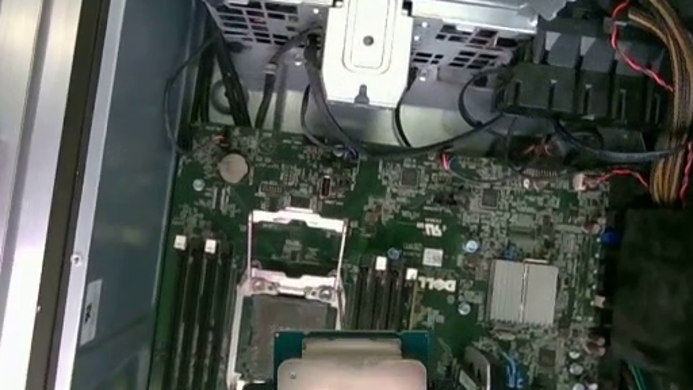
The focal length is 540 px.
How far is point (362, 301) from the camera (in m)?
0.368
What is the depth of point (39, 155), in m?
0.401
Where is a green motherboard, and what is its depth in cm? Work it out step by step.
Location: (475, 252)
Edge pixels: (161, 285), (594, 299)
Size in the image = sqrt((594 - 161)^2 + (299 - 285)^2) = 433 px
Physical size: about 30.3 cm
Depth = focal length * physical size / size in the image = 540 * 30.3 / 433 = 37.8 cm
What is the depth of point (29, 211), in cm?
39.9
